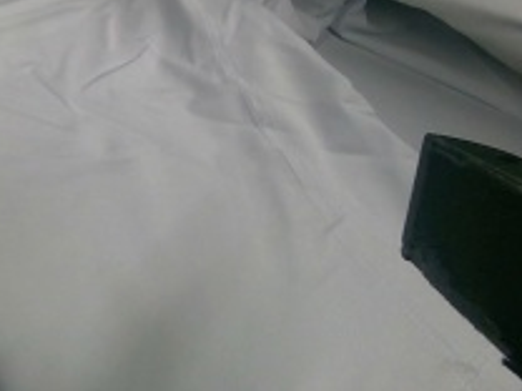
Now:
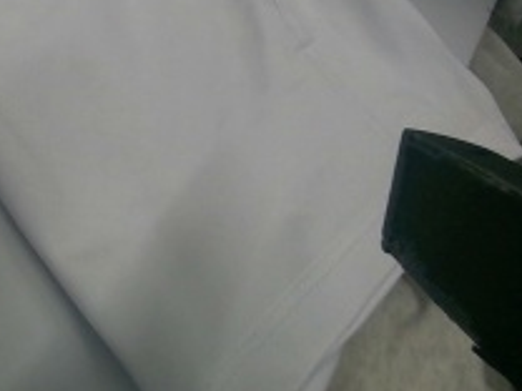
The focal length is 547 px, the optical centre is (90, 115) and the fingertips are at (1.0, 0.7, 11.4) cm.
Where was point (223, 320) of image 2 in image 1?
out of view
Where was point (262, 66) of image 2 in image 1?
[288, 253]
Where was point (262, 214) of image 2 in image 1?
out of view
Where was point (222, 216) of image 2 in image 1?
out of view
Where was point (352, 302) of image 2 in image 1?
out of view
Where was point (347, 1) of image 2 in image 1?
[373, 173]
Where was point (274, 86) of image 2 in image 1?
[303, 276]
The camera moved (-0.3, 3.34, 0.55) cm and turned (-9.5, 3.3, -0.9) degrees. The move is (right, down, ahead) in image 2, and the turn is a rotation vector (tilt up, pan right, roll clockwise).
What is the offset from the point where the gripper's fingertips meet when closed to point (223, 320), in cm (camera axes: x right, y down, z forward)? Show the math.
Match in image 1: out of view, so can't triangulate
Depth ≈ 13.1 cm
Right of the camera = (x - centre x) · depth / focal length = (223 - 90) · 13.1 / 547 = 3.2 cm
Down from the camera = (y - centre y) · depth / focal length = (320 - 115) · 13.1 / 547 = 4.9 cm
Offset = (right, down, depth) - fingertips = (3.2, 4.9, 13.1) - (1.0, 0.7, 11.4) = (2.2, 4.2, 1.7) cm
Would the fingertips close on that exact spot? no
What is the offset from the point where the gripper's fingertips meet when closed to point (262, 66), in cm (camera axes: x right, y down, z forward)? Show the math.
Match in image 1: (288, 253)
Lens distortion: small
Corrected for the turn = (288, 253) rotated by (9.5, -3.3, 0.9) degrees = (247, 161)
Parallax in y = 161 - 66 = 95 px
Pixels from centre = 161 - 115 = 46 px
Depth = (focal length · move down - pixels from centre · move ahead) / parallax = (547 · 3.34 - 46 · 0.55) / 95 = (1826.98 - 25.3) / 95 = 1801.68 / 95 = 19.0 cm
Right of the camera = (x - centre x) · depth / focal length = (262 - 90) · 19.0 / 547 = 6.0 cm
Down from the camera = (y - centre y) · depth / focal length = (66 - 115) · 19.0 / 547 = -1.7 cm
Offset = (right, down, depth) - fingertips = (6.0, -1.7, 19.0) - (1.0, 0.7, 11.4) = (5.0, -2.4, 7.6) cm
Would the fingertips close on that exact spot? no
